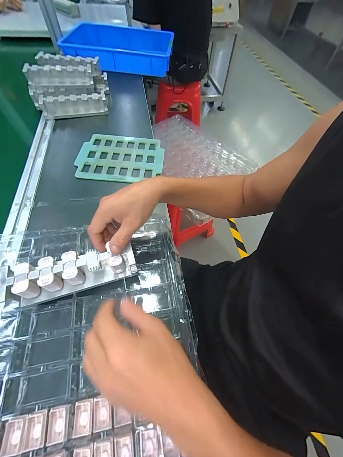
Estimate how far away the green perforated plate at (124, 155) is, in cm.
51.8
